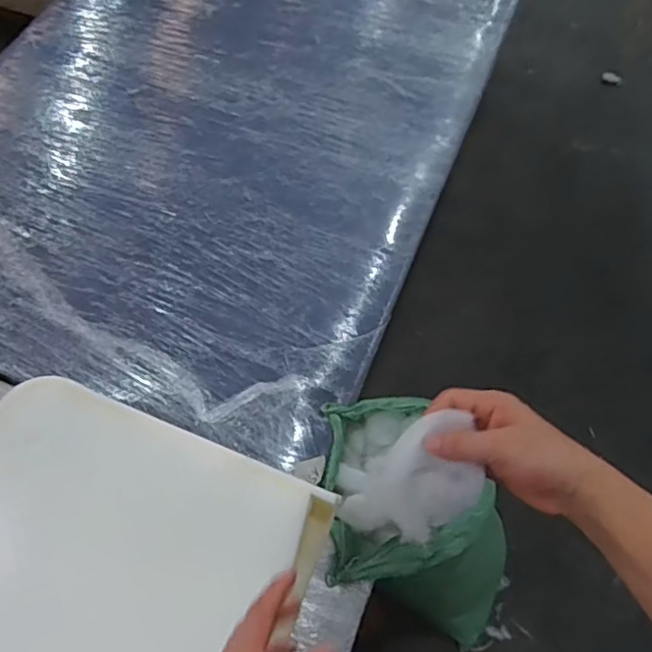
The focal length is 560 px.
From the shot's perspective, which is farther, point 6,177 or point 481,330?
point 481,330

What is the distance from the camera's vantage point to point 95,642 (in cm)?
58.8

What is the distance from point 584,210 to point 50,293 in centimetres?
142.8

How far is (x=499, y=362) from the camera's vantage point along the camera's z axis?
1526 millimetres

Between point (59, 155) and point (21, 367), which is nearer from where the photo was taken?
point (21, 367)

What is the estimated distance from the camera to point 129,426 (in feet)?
2.189

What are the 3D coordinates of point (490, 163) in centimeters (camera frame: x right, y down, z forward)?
(49.6, -49.4, 174.2)

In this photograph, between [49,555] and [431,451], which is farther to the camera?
[49,555]

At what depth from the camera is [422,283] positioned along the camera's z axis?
1743 mm

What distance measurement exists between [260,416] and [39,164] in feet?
1.998

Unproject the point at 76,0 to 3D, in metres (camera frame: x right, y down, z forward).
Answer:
(-0.541, -0.701, 1.192)

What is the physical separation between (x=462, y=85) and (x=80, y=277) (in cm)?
80.2

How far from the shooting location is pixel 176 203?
0.935 meters

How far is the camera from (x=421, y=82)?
3.606 ft

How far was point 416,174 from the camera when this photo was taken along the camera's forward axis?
100.1cm

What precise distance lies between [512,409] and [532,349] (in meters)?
1.228

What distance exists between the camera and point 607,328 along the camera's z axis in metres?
1.585

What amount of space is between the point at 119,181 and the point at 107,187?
2.2 cm

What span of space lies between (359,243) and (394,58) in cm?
44.9

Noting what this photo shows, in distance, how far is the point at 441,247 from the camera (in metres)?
1.739

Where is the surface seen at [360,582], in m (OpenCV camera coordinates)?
(0.043, 0.328, 0.715)

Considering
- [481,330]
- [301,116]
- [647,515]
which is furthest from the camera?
[481,330]

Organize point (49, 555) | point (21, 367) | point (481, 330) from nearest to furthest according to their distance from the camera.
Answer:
1. point (49, 555)
2. point (21, 367)
3. point (481, 330)
